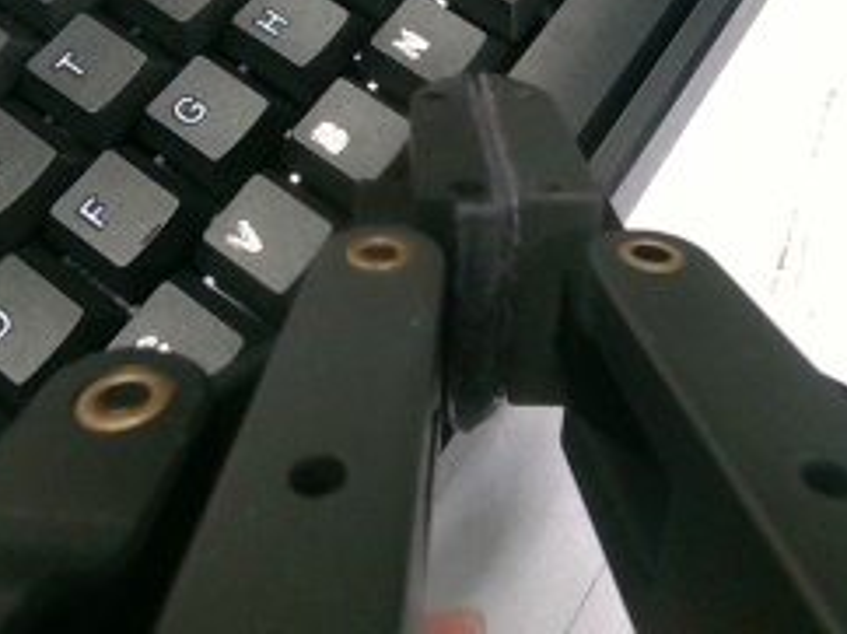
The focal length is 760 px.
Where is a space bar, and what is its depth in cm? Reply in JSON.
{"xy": [593, 50], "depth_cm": 11.6}
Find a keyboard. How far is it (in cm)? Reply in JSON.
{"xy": [40, 106], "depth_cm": 11.2}
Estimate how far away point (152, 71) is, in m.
0.112
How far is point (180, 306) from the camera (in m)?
0.099
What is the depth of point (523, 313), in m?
0.087
